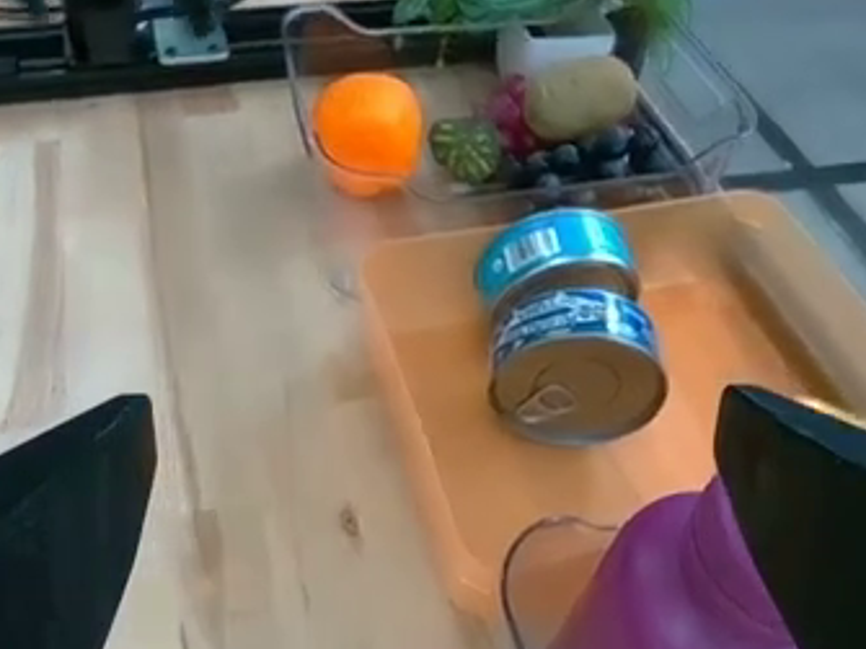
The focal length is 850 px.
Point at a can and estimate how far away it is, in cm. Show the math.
Position in the image: (577, 378)
Endpoints: (492, 365), (660, 365)
Apparent size = 660 − 492 = 168 px
Physical size ≈ 7.8 cm
Depth = focal length × physical size / apparent size = 850 × 7.8 / 168 = 39.5 cm
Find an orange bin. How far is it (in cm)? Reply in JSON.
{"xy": [769, 324], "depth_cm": 50.0}
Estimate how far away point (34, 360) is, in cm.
45.5
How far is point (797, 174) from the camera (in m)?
2.00
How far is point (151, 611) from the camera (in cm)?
36.9
